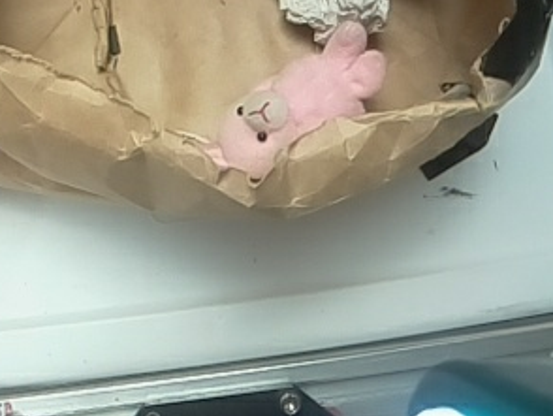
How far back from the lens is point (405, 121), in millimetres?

180 mm.

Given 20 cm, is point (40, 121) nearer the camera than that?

Yes.

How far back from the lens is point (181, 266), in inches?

11.2 in.

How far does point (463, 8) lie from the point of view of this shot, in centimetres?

29.1 cm.

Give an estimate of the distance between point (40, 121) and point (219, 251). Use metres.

0.137 m.

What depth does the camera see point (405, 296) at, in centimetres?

30.1 cm.

